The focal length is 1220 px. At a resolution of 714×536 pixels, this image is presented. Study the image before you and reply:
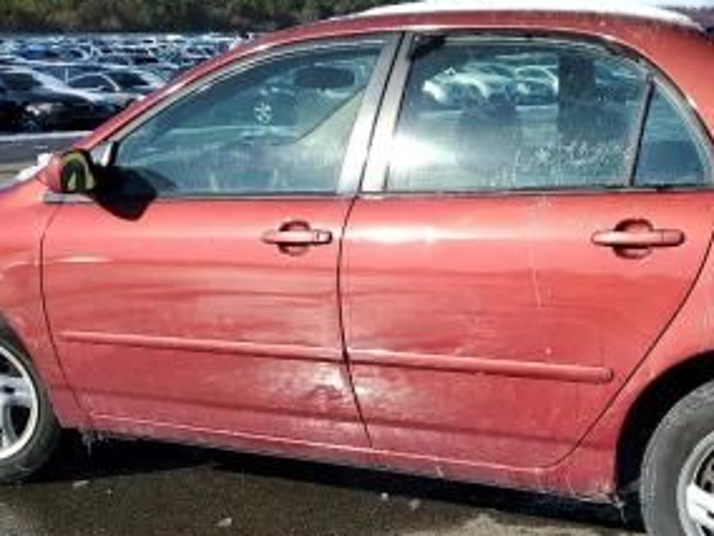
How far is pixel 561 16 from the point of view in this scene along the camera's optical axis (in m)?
3.55

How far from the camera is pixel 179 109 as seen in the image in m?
4.22

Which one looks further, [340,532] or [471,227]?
[340,532]

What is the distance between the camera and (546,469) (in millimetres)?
3470

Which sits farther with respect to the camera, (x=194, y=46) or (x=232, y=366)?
(x=194, y=46)

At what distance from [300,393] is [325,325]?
271 mm

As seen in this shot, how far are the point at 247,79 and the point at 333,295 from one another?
84cm

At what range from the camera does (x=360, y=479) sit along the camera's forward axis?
4616 millimetres

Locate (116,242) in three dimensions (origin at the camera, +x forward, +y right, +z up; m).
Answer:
(4.20, -0.78, 0.08)

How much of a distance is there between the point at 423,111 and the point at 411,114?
42mm

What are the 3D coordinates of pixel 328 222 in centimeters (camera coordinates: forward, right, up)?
(374, -8, 13)

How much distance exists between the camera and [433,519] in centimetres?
415

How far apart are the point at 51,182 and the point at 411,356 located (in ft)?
5.01

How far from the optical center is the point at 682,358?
10.3 feet

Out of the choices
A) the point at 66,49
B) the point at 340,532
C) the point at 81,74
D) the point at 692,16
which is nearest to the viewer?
the point at 692,16

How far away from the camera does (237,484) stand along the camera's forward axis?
4659 millimetres

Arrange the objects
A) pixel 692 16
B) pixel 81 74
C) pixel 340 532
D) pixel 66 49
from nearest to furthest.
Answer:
pixel 692 16 → pixel 340 532 → pixel 81 74 → pixel 66 49

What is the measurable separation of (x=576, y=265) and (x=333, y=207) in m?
0.85

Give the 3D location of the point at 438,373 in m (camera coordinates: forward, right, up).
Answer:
(3.57, 0.24, -0.31)

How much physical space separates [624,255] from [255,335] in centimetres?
128

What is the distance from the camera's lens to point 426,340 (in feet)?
11.7

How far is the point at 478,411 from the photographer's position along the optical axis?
3.54 metres

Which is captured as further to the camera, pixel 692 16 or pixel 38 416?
pixel 38 416
